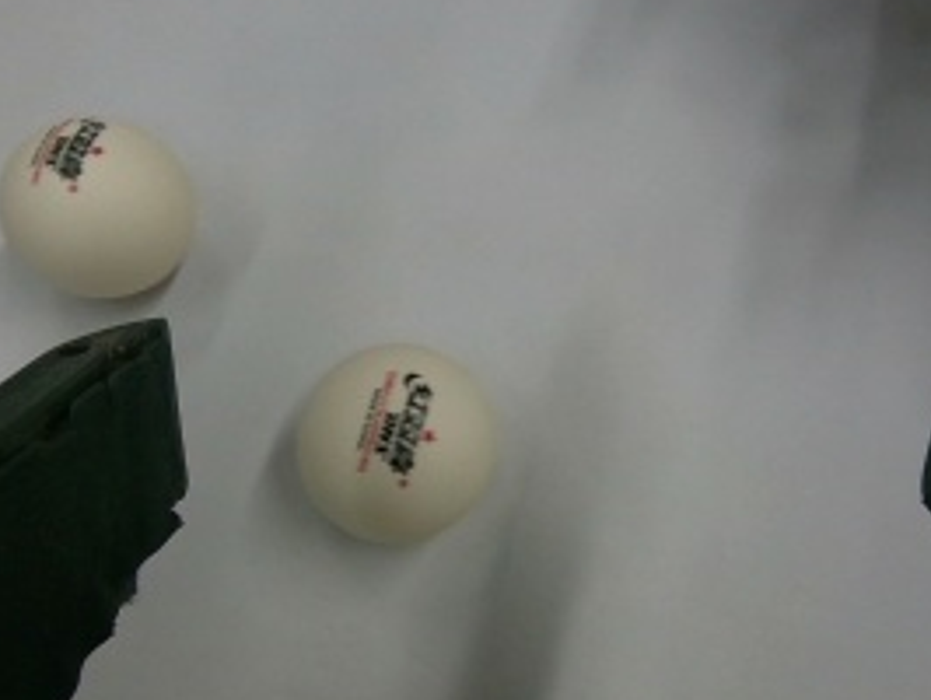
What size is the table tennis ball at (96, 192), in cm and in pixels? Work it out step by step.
Real size ≈ 3.7 cm
Opposite edges: (96, 120), (96, 295)
Apparent size = 295 - 120 = 175 px
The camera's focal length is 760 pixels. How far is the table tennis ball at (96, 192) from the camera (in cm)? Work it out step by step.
Distance from the camera = focal length × real size / apparent size = 760 × 3.7 / 175 = 16.1 cm
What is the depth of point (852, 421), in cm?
18.7
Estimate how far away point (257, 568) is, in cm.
16.1
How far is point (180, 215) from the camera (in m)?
0.169
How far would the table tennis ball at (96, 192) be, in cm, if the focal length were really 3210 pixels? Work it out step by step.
Distance from the camera = focal length × real size / apparent size = 3210 × 3.7 / 175 = 67.9 cm
